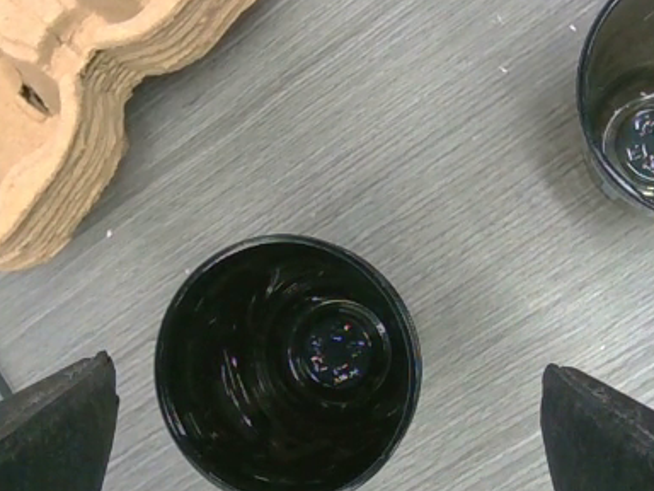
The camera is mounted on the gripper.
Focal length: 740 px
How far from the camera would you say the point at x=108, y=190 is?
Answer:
37cm
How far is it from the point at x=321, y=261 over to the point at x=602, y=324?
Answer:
14cm
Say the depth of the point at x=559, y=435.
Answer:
14cm
